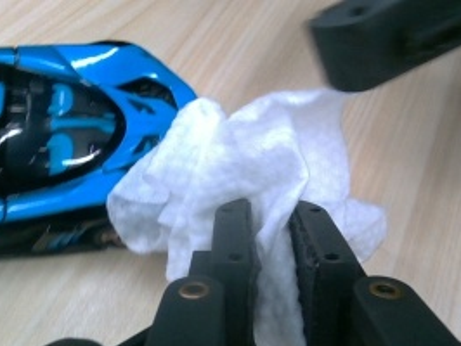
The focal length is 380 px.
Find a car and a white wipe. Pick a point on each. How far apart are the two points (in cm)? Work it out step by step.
Car: at (11, 130), depth ≈ 9.9 cm
White wipe: at (264, 154), depth ≈ 8.0 cm
Gap across the image ≈ 6.6 cm
Depth gap = 9.9 - 8.0 = 1.9 cm
Total distance = √(gap across the image² + depth gap²) = √(6.6² + 1.9²) = 6.9 cm
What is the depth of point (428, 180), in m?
0.156
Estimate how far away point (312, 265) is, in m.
0.065
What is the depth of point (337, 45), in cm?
8.4
